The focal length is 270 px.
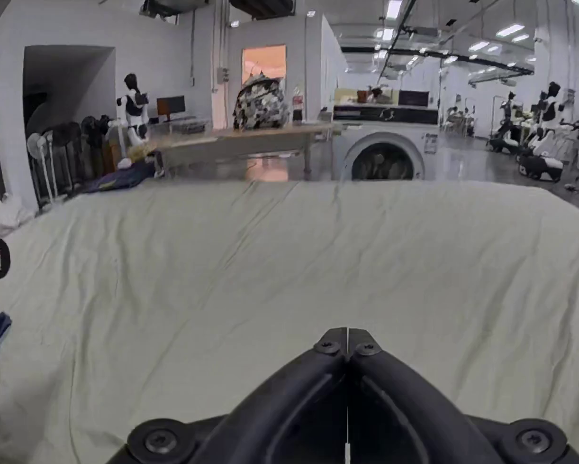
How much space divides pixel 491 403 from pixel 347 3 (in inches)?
335.02

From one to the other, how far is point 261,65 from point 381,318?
23.081 feet

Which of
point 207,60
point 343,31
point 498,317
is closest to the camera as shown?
point 498,317

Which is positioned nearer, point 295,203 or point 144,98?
point 295,203

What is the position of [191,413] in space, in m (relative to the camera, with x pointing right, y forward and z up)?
(-0.116, 0.243, -0.194)

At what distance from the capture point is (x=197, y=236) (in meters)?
0.600

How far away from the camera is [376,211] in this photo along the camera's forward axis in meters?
0.655

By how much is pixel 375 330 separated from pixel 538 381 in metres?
0.220

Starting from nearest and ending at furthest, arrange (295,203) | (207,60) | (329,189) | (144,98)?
1. (295,203)
2. (329,189)
3. (144,98)
4. (207,60)

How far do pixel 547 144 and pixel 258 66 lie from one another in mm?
6432

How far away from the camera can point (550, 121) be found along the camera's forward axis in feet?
7.807

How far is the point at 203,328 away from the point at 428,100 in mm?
7876

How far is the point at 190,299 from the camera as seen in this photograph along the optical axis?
16.20 inches

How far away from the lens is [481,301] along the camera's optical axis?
323 millimetres

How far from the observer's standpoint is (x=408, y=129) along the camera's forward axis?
1244mm

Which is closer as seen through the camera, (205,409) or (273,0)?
(205,409)

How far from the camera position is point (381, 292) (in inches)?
15.19

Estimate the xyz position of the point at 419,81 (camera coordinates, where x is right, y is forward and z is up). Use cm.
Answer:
(345.3, 608.3, 421.6)

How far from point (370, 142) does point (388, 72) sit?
22.295 feet

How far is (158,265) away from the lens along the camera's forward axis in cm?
49.9

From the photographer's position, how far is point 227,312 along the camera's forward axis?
15.01 inches

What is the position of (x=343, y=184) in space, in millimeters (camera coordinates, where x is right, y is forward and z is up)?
(177, 876, 159)

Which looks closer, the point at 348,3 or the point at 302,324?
the point at 302,324
